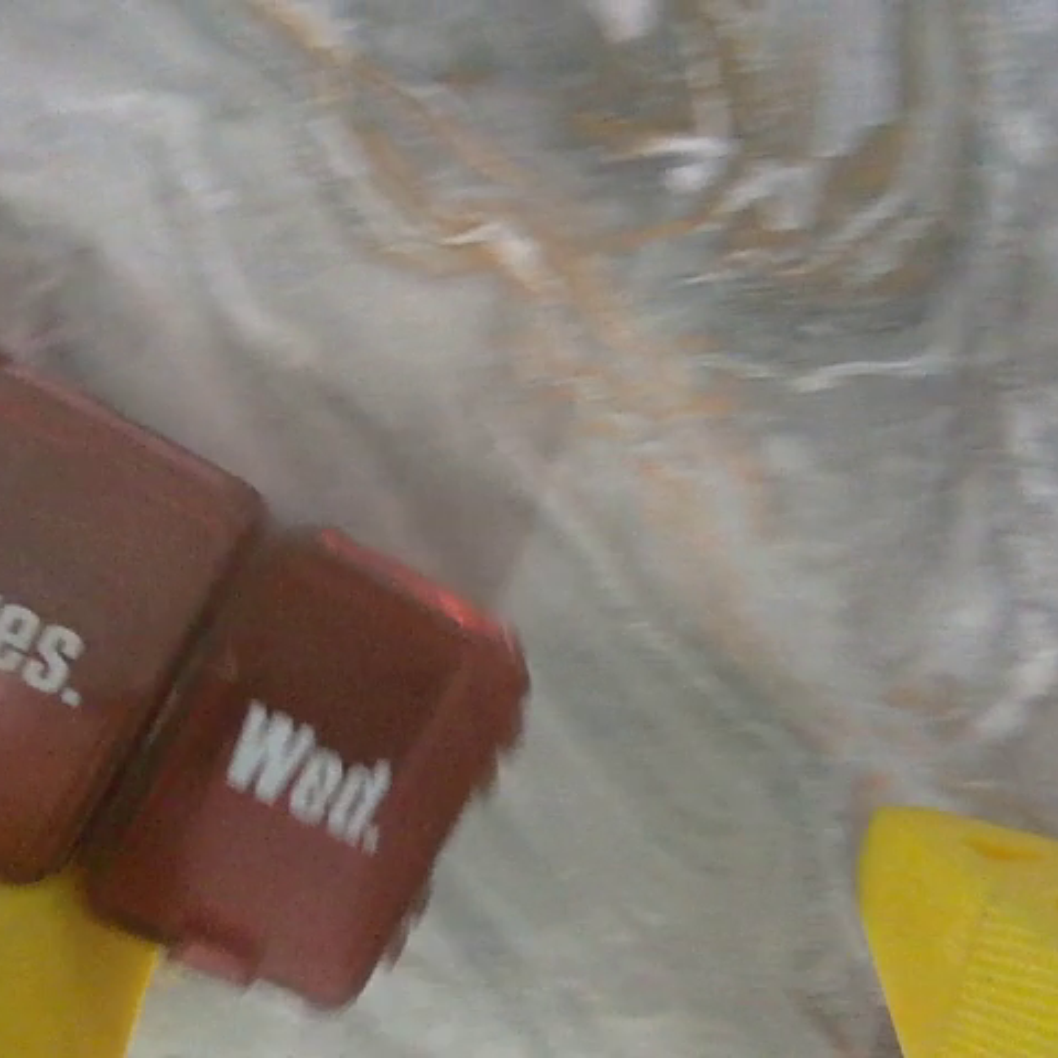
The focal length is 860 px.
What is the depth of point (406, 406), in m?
0.10
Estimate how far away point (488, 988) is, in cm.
10.4
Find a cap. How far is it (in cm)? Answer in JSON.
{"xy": [349, 704], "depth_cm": 7.5}
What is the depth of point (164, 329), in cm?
9.1
